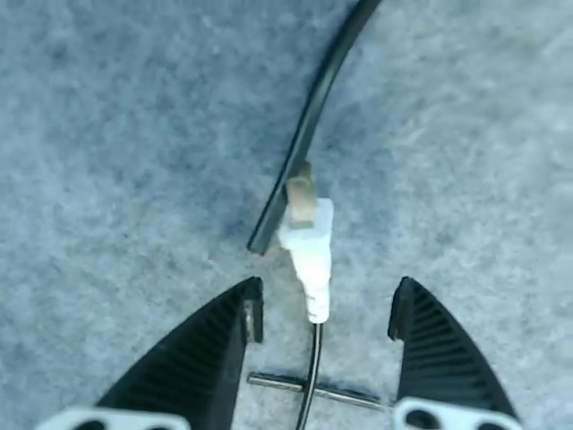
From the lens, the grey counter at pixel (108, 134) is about 121 mm away.
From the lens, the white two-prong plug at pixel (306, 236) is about 116 mm away.
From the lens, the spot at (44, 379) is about 147 mm away.
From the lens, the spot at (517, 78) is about 121 mm away.
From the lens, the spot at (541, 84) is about 122 mm away.
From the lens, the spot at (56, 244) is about 131 mm away.
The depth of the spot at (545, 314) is 149 mm.
